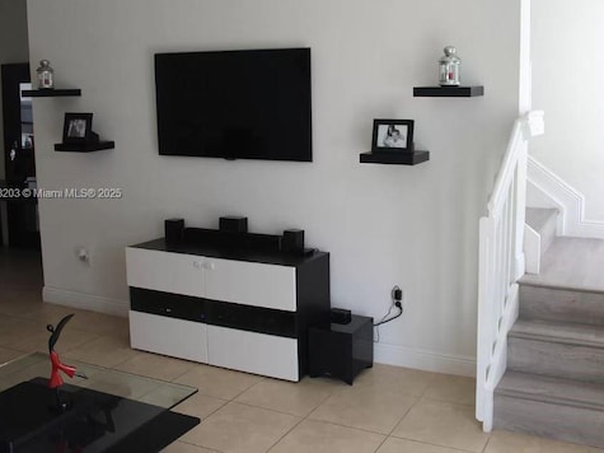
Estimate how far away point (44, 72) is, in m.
4.727
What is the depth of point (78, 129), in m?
4.641
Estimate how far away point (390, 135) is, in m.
3.693
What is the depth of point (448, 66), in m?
3.492
